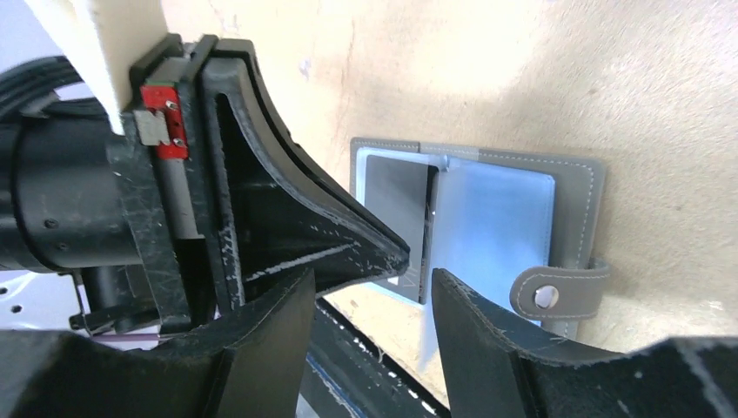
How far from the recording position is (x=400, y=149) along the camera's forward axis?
9.19 inches

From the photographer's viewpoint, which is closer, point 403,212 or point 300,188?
point 300,188

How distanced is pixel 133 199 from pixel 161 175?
10mm

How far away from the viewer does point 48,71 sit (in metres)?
0.11

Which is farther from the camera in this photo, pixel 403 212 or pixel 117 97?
pixel 403 212

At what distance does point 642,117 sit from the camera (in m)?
0.14

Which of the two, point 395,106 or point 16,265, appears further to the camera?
point 395,106

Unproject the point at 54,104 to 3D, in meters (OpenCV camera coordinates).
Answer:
(-0.104, -0.035, 0.121)

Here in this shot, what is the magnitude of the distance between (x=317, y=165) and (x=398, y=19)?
0.12 m

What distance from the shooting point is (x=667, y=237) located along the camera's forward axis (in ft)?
0.48

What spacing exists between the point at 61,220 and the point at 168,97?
0.185 feet

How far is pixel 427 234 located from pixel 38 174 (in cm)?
17.1

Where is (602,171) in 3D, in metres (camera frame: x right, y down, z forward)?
(0.095, -0.018, 0.157)

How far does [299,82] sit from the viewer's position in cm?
29.9

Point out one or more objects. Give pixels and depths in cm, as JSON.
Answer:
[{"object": "strap", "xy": [557, 294], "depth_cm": 13.7}, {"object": "card holder", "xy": [574, 205], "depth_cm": 16.4}]

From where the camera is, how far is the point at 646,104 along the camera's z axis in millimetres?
143

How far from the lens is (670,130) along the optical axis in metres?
0.14

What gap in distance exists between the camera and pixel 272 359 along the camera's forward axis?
8.8 centimetres
